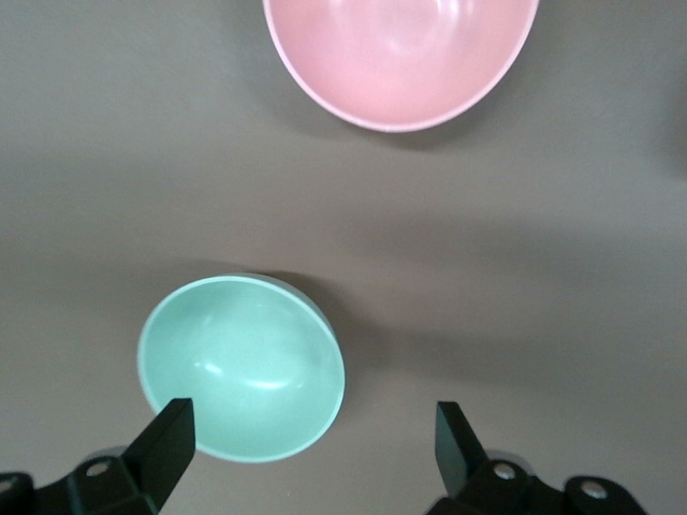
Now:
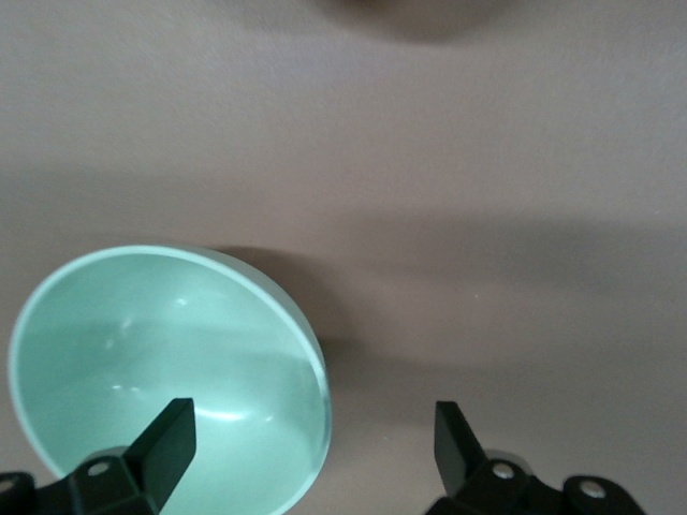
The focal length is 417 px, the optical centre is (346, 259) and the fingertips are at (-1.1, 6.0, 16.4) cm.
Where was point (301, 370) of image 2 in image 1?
[323, 353]
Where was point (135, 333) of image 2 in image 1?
[211, 330]
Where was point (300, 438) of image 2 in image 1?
[319, 399]
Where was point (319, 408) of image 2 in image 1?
[336, 378]
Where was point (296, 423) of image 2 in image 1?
[317, 389]
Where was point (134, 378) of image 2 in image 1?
[208, 358]
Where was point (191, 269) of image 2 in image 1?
[252, 287]
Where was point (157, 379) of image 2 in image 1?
[221, 359]
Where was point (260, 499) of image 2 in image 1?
[289, 440]
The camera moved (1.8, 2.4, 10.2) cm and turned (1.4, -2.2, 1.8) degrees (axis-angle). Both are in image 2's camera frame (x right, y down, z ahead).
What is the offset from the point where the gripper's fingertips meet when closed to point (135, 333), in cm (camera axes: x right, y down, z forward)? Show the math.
In image 1: (211, 330)
Lens distortion: small
Without the rotation = (211, 330) rotated by (-1.4, 2.2, -1.8) degrees = (230, 344)
Disparity in x = 230 - 135 = 95 px
Pixels from centre = 230 - 346 = -116 px
Depth = (focal length · move right - pixels from centre · move ahead) / disparity = (417 · 1.8 - (-116) · 10.2) / 95 = (750.6 - (-1183.2)) / 95 = 1933.8 / 95 = 20.4 cm
Right of the camera = (x - centre x) · depth / focal length = (135 - 346) · 20.4 / 417 = -10.3 cm
Down from the camera = (y - centre y) · depth / focal length = (333 - 259) · 20.4 / 417 = 3.6 cm
From the fingertips = (right, down, depth) - fingertips = (-10.3, 3.6, 20.4) - (-1.1, 6.0, 16.4) = (-9.2, -2.4, 4.0) cm
Between the fingers? no
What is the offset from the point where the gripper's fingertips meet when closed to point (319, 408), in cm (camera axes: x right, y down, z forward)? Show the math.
In image 1: (336, 378)
Lens distortion: small
Without the rotation = (336, 378) rotated by (-1.4, 2.2, -1.8) degrees = (356, 389)
Disparity in x = 356 - 319 = 37 px
Pixels from centre = 356 - 346 = 10 px
Depth = (focal length · move right - pixels from centre · move ahead) / disparity = (417 · 1.8 - 10 · 10.2) / 37 = (750.6 - 102) / 37 = 648.6 / 37 = 17.5 cm
Right of the camera = (x - centre x) · depth / focal length = (319 - 346) · 17.5 / 417 = -1.1 cm
Down from the camera = (y - centre y) · depth / focal length = (408 - 259) · 17.5 / 417 = 6.3 cm
From the fingertips = (right, down, depth) - fingertips = (-1.1, 6.3, 17.5) - (-1.1, 6.0, 16.4) = (0.0, 0.3, 1.1) cm
Between the fingers? maybe
